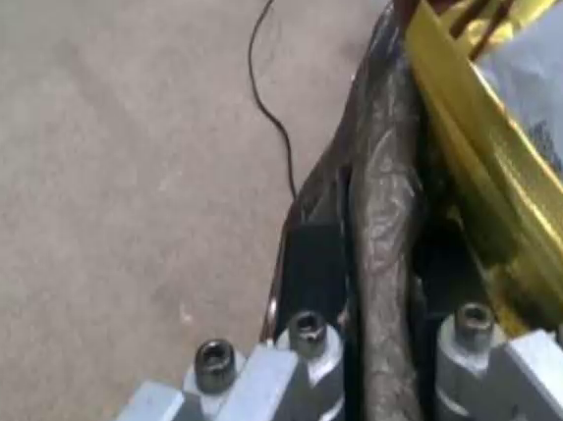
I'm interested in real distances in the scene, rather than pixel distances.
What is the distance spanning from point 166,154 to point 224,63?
0.245 meters

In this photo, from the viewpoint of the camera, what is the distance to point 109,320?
2.147ft

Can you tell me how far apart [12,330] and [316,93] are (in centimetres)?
57.7

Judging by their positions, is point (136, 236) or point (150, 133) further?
point (150, 133)

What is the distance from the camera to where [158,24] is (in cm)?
112.9

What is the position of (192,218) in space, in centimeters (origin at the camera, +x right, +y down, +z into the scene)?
(-13.5, 0.9, 75.6)

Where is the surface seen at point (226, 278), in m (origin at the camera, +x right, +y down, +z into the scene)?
(-0.075, 0.070, 0.684)

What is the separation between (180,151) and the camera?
85.2 cm

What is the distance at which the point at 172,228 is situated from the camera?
0.747 metres

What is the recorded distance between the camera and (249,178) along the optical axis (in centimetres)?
80.4

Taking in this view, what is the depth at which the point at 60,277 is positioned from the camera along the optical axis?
2.304ft

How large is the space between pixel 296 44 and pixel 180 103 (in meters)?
0.278

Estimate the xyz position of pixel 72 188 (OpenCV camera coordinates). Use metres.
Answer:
(-0.336, -0.027, 0.810)

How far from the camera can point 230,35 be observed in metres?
1.086

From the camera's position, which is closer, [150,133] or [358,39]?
[150,133]

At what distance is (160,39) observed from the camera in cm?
108.5

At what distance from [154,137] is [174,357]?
0.363 meters

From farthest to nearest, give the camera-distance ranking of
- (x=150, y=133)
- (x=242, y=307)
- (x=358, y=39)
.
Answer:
1. (x=358, y=39)
2. (x=150, y=133)
3. (x=242, y=307)

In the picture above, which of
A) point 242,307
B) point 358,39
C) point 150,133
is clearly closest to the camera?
point 242,307

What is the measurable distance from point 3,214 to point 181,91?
34.4 cm

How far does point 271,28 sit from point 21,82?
1.706 ft

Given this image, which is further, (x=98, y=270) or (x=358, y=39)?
(x=358, y=39)

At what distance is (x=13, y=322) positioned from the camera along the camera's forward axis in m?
0.662
